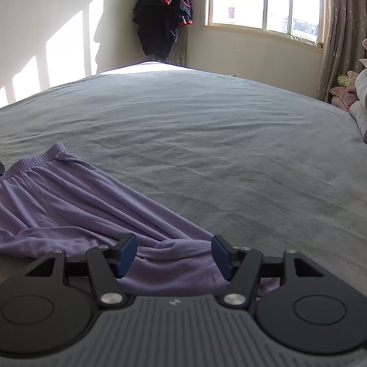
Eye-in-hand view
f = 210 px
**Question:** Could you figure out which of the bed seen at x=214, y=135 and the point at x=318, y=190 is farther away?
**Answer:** The bed seen at x=214, y=135

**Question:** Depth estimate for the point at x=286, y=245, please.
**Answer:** 22.9 cm

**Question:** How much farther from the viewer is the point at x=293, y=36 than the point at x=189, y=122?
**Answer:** 116.4 cm

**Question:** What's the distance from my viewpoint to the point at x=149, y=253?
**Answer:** 18.6 cm

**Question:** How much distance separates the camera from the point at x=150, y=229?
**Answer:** 22.4 cm

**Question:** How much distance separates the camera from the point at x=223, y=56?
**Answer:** 208.3 cm

